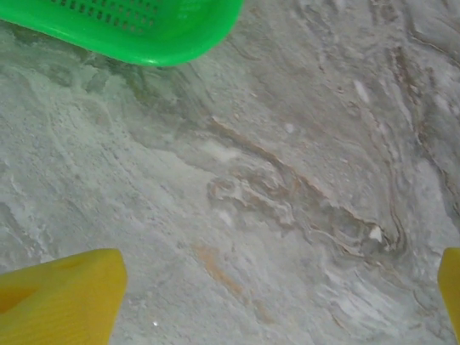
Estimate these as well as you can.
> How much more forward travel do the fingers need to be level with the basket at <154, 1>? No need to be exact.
The basket at <154, 1> is 25 cm ahead.
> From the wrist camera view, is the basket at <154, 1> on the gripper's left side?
Yes
